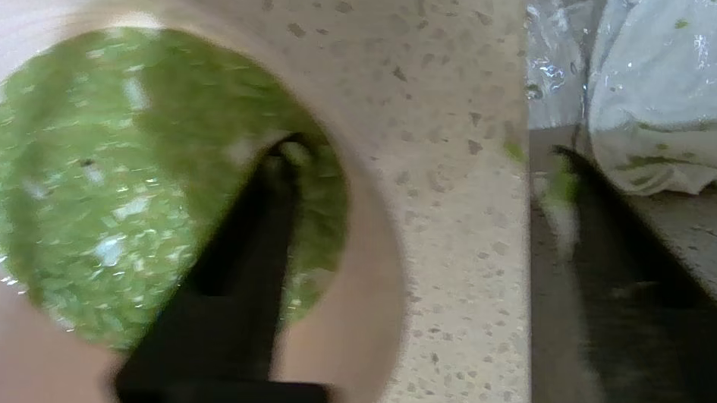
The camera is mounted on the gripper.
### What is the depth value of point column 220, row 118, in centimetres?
13.0 centimetres

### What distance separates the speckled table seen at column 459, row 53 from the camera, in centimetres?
12.5 centimetres

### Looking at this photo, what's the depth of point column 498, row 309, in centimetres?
15.9 centimetres

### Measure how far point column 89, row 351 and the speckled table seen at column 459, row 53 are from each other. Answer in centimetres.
14.2 centimetres

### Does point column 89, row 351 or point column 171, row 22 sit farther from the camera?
point column 89, row 351

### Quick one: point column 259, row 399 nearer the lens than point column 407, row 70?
yes

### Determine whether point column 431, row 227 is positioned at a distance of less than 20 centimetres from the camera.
yes

